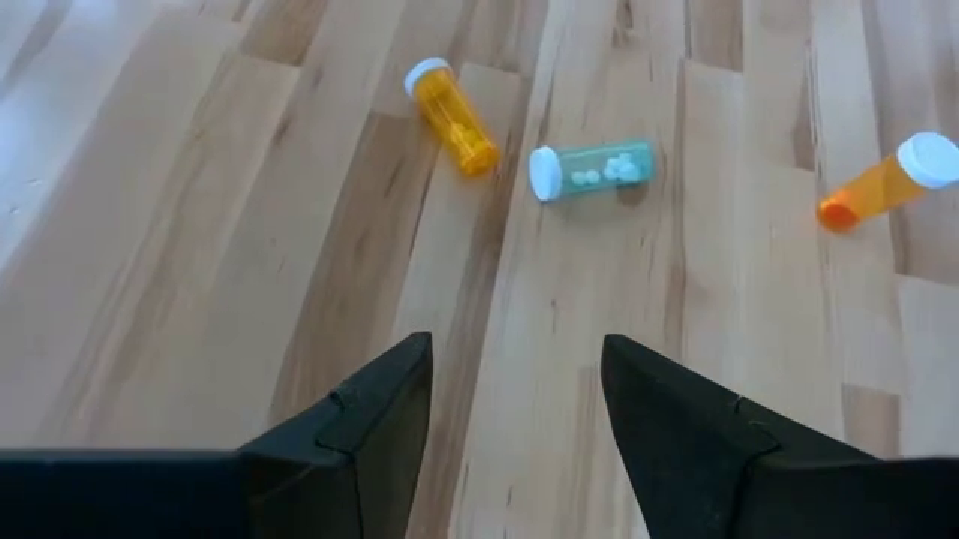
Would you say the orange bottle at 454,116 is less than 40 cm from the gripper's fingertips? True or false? True.
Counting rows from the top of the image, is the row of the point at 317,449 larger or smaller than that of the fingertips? Larger.
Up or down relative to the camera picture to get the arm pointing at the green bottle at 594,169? up
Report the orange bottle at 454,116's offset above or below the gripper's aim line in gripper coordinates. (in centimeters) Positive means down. -4.6
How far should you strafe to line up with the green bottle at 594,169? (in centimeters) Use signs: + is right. +4.9
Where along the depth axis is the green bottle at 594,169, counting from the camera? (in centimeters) 25.9
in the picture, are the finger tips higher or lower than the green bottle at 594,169 Lower.
